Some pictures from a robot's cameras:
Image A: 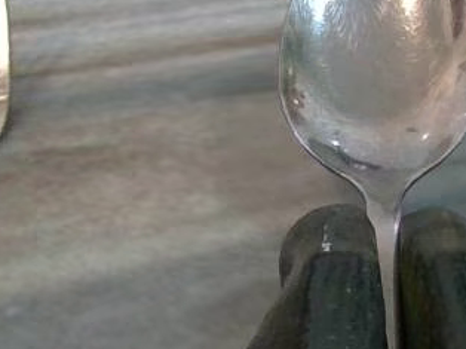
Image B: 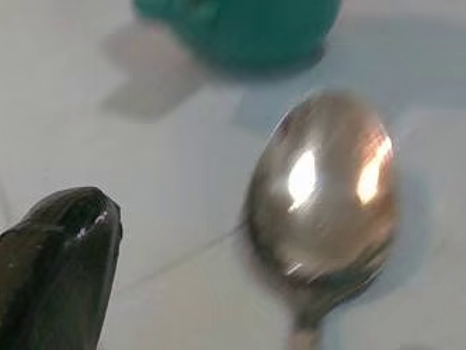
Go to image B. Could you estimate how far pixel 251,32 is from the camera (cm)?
~21.4cm

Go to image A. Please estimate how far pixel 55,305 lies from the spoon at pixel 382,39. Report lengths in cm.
~8.1cm

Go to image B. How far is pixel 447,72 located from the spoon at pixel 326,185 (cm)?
~11.9cm

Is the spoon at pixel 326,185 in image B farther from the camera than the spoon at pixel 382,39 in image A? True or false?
True

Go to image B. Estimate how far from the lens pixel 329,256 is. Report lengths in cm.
~13.9cm

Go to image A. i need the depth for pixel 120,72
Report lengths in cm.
~17.5cm

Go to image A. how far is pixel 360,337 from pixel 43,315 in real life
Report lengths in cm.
~6.9cm

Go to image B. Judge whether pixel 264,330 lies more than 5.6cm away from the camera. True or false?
True

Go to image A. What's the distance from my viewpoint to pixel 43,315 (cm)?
~11.4cm

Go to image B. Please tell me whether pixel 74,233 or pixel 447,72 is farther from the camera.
Pixel 447,72

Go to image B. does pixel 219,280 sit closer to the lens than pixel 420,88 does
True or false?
True

